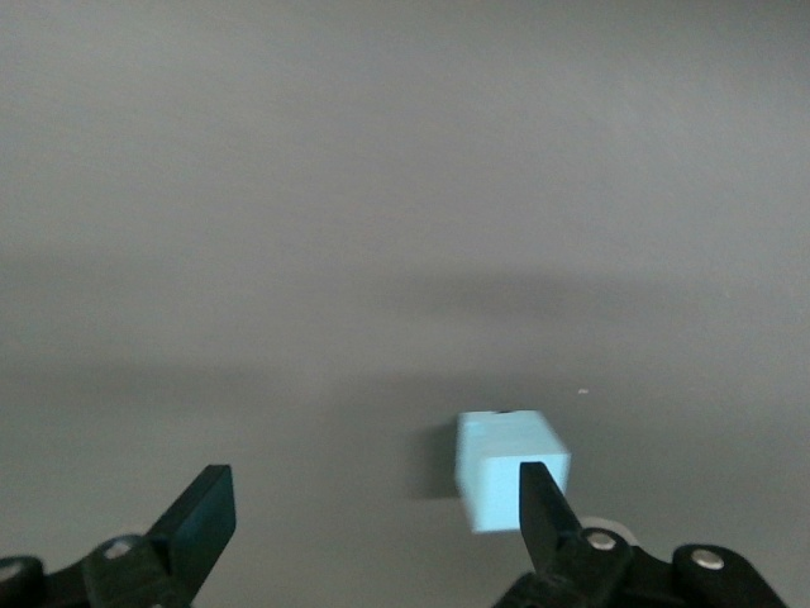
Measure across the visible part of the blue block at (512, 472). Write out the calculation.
True size ≈ 8.2 cm
Endpoints: (511, 412), (514, 530)
Size in the image = √((514 − 511)² + (530 − 412)²) = 118 px
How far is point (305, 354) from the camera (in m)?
0.35
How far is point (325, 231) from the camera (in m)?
0.32
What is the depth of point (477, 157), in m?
0.32
